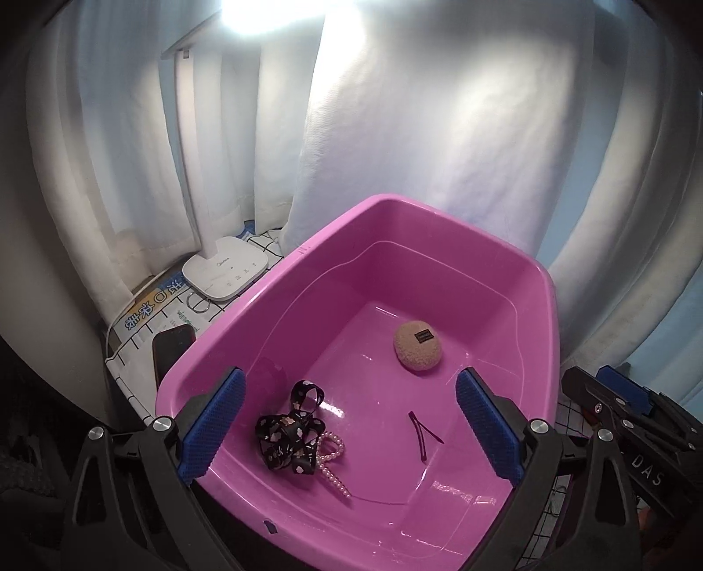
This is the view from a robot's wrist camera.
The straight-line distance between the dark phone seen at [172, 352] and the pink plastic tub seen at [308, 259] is 27.6 cm.
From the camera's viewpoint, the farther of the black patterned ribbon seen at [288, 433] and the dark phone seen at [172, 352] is the dark phone.
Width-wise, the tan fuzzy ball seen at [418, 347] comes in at 6.2 cm.
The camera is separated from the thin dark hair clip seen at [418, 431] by 30.5 cm.
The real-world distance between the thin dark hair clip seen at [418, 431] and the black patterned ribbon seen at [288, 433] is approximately 16.6 cm.
